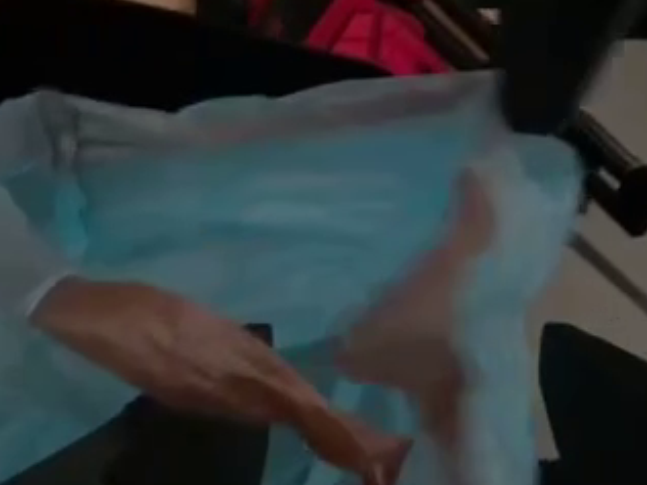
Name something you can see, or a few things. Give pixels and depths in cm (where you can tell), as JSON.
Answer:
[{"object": "bag", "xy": [3, 332]}, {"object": "bin", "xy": [148, 56], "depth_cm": 26.6}]

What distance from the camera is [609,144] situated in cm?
77.9

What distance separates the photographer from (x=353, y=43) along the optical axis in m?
0.554

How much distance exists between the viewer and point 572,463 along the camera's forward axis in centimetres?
9.3

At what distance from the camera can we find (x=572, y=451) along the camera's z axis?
93mm

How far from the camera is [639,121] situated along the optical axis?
8.085 feet

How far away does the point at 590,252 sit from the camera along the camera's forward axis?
2128 millimetres

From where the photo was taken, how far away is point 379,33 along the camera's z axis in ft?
1.856

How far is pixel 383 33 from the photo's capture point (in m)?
0.568
